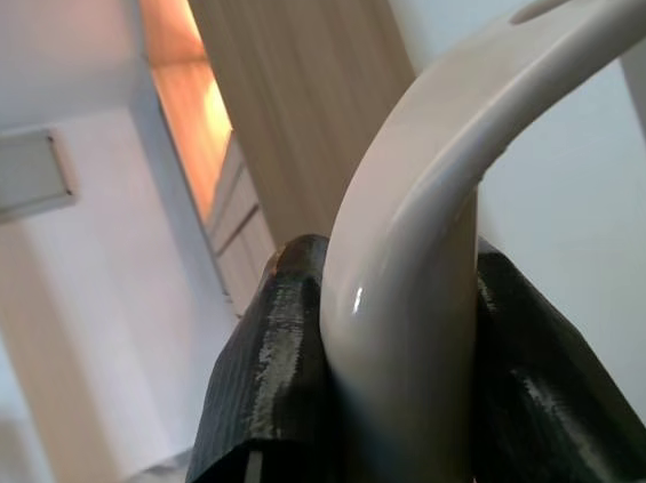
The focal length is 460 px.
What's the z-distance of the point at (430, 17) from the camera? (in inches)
That's 35.1 in.
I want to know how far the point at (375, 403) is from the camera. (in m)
About 0.061 m.
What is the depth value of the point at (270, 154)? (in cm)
It's about 88.5 cm away.
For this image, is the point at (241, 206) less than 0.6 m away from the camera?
No.
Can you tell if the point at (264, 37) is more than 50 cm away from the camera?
Yes.
